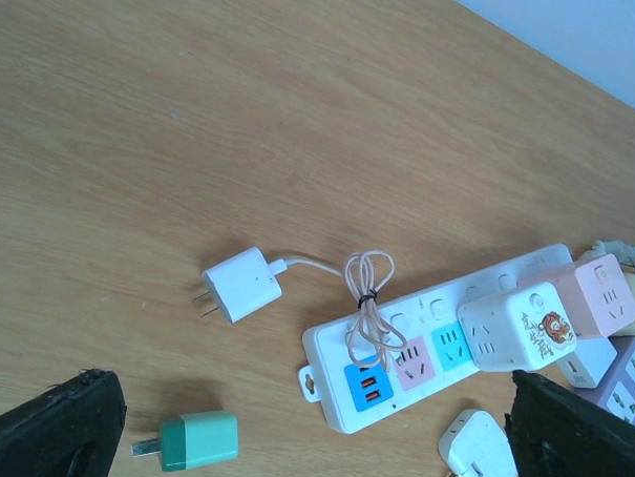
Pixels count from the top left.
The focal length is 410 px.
Operator: Give the white plug's location relative to the fingertip point as (x, y, z) in m; axes follow the camera with x right, y down, z forward.
Robot: (-0.049, -0.007, 0.193)
Operator: What is the vector from the point where the gripper's fingertips close together to the white strip? Camera axes: x right, y down, z forward. Unit: m.
Robot: (0.106, 0.038, 0.240)
